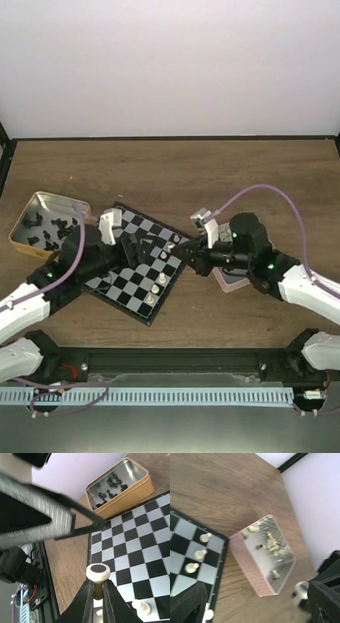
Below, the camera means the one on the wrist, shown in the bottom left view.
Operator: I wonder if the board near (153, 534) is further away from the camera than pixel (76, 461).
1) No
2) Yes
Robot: 1
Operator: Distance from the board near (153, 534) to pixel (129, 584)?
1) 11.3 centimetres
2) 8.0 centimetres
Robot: 1
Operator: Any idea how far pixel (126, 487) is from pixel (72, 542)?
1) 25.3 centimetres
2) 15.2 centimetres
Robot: 1
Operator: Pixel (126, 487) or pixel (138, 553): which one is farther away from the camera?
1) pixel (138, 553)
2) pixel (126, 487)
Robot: 2
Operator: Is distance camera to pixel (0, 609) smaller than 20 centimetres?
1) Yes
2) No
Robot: 2
